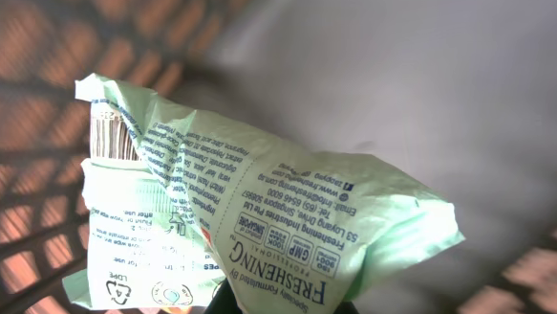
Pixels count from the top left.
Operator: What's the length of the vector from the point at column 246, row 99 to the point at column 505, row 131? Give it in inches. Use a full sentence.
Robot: Measured point to point, the point at column 246, row 99 and the point at column 505, row 131 are 6.4 in apart.
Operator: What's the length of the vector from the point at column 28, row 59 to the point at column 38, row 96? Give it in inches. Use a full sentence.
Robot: Measured point to point, the point at column 28, row 59 and the point at column 38, row 96 are 0.8 in apart.
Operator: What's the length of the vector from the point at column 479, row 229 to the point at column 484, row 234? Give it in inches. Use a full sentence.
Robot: Measured point to point, the point at column 479, row 229 and the point at column 484, row 234 are 0.2 in apart.
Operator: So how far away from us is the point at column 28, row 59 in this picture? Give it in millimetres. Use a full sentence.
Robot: Measured from the camera, the point at column 28, row 59 is 112 mm away.
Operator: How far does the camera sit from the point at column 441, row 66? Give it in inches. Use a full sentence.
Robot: From where the picture was taken, the point at column 441, row 66 is about 7.4 in away.
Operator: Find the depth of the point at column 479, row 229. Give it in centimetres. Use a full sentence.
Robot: The distance between the lens and the point at column 479, row 229 is 19.7 cm.
